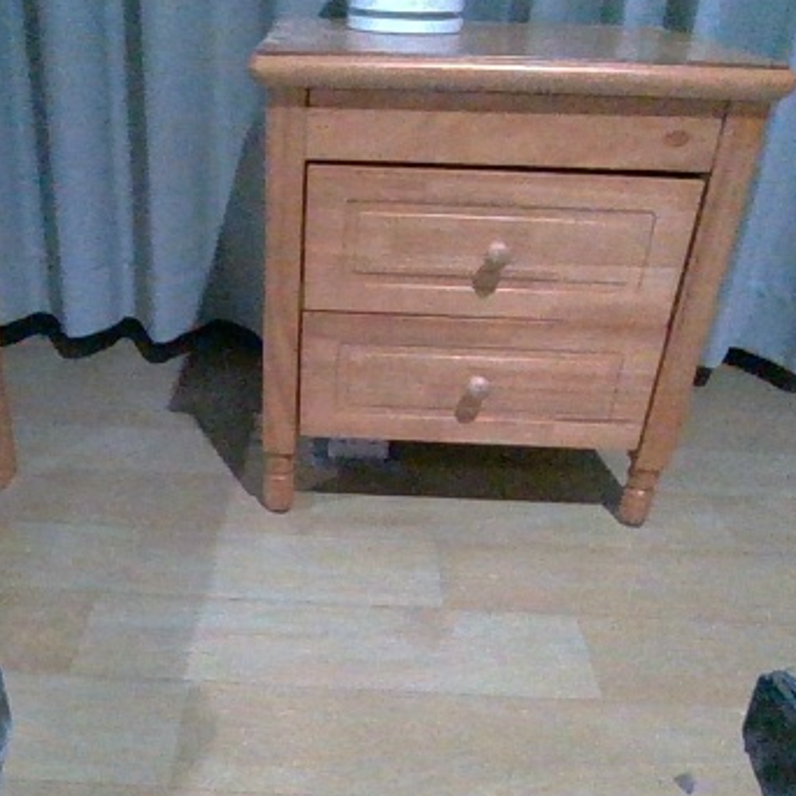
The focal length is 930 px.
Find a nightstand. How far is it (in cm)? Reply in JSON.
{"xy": [506, 203], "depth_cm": 85.9}
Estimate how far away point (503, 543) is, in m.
1.038
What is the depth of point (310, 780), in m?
0.733
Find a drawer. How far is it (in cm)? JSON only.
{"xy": [587, 250], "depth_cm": 87.4}
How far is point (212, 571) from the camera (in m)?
0.974
